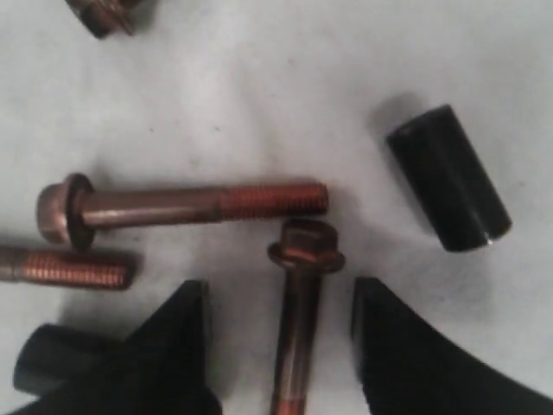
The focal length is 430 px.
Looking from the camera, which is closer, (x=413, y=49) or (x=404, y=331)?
(x=404, y=331)

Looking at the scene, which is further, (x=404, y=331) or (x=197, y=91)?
(x=197, y=91)

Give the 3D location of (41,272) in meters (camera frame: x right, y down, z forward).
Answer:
(-0.062, 0.022, 0.113)

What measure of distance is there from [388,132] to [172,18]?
0.068 meters

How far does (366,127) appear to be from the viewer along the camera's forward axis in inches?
4.78

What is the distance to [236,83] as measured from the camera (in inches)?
4.72

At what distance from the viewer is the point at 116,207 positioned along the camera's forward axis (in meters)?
0.108

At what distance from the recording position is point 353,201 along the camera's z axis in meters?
0.123

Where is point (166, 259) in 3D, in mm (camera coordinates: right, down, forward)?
(-32, 20, 124)

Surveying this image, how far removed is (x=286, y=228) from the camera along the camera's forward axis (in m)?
0.111

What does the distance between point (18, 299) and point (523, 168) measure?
15.0 cm

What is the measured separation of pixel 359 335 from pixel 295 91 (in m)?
0.067

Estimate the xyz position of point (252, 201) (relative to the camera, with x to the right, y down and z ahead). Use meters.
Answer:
(-0.006, 0.003, 0.110)

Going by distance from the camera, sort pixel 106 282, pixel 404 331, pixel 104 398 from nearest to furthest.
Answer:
pixel 104 398, pixel 404 331, pixel 106 282

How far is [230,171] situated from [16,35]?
69 mm

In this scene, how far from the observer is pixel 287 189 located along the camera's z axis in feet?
0.368

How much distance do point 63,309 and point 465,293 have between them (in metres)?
0.118

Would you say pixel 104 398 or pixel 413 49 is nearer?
pixel 104 398

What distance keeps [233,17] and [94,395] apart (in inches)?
3.77

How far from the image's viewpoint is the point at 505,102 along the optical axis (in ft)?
0.398

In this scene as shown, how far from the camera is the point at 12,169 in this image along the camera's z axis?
122 millimetres

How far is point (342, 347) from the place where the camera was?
0.127m

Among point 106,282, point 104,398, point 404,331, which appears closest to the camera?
point 104,398
